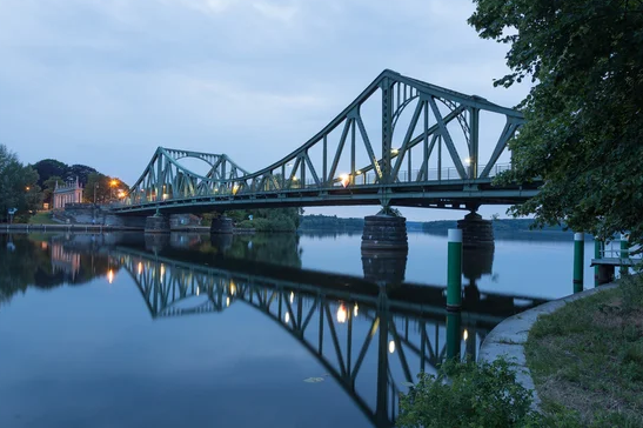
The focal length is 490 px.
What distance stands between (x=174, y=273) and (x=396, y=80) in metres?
31.2

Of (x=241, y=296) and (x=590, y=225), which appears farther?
(x=241, y=296)

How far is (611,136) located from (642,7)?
1.77 metres

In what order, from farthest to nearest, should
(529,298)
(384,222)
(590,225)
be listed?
(384,222) > (529,298) > (590,225)

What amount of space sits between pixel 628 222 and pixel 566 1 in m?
3.37

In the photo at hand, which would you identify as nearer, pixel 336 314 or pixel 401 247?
pixel 336 314

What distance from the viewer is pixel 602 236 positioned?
844 centimetres

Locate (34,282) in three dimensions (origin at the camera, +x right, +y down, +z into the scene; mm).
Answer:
(-12750, 3054, 21805)

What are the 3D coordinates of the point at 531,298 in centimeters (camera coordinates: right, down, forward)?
(841, 336, 1944)

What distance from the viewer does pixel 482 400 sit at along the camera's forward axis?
4.22 metres

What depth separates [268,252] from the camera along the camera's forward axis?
46.8 meters

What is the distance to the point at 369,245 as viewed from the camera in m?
41.1

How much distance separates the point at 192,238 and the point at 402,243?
4529 cm

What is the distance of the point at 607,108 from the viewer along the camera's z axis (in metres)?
6.75

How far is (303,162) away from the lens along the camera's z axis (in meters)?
63.7

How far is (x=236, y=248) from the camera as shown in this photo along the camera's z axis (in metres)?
51.1

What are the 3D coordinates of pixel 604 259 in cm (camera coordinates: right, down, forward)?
(1117, 178, 1913)

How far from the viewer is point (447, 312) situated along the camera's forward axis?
14.9 meters

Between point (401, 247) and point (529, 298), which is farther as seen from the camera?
point (401, 247)

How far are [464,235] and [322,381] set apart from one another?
45943mm

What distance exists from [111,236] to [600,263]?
2826 inches

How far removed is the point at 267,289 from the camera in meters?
21.5

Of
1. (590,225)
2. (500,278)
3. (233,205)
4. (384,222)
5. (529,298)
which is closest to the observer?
(590,225)
